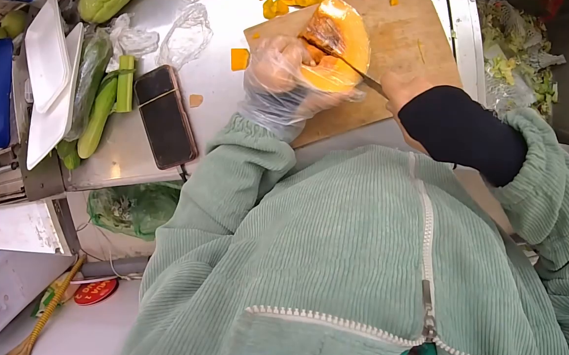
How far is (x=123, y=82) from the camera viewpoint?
434 mm

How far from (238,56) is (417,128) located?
29.7cm

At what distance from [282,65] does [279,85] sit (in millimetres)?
23

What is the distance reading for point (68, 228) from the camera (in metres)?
0.521

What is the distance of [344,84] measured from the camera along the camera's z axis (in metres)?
0.333

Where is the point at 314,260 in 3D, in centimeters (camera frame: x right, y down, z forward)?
(2.2, 5.9, 20.7)

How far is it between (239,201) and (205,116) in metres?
0.178

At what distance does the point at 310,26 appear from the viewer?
0.325 meters

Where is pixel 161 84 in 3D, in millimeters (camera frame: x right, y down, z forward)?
(-241, -192, 550)

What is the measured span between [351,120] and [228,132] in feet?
0.603

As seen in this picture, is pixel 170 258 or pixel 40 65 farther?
pixel 40 65

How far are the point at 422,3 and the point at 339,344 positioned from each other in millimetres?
482

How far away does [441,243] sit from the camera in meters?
0.209

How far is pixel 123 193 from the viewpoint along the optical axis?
1.222 m

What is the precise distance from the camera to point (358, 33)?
32.0 cm

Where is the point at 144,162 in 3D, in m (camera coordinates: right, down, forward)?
(-0.239, -0.031, 0.480)

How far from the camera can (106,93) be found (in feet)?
1.419

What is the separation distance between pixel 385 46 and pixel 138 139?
427 mm

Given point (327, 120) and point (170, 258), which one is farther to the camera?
point (327, 120)

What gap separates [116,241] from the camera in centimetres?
152.0
